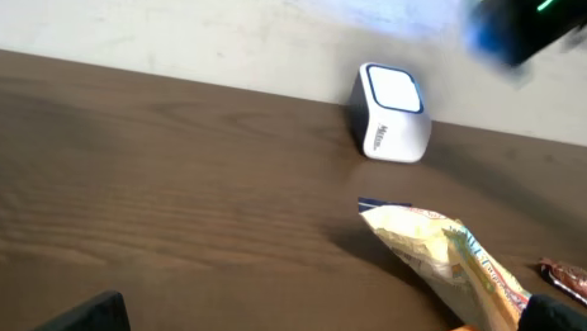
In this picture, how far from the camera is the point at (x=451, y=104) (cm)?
66.7 centimeters
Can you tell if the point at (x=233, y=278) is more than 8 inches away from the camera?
yes
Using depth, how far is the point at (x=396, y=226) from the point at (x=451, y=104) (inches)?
17.5 inches
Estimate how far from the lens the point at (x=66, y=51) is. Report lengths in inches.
21.9 inches
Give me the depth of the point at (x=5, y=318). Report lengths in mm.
254 millimeters
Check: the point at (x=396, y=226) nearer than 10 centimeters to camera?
no
